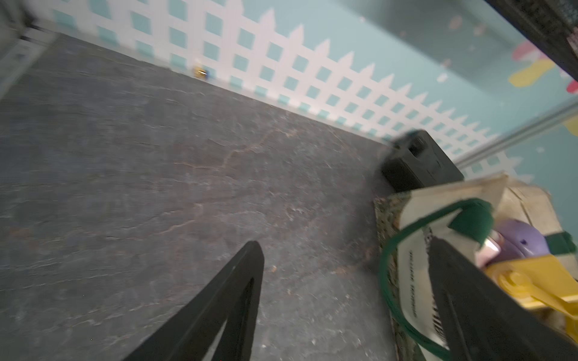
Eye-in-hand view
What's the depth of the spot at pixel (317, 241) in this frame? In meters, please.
0.369 m
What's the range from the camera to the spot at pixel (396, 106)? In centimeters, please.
53.6 cm
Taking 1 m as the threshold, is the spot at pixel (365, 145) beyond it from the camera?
no
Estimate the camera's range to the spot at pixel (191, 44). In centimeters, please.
38.5 cm
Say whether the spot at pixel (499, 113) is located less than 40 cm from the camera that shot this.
no
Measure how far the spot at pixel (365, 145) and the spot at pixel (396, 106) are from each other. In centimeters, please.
11.9 cm
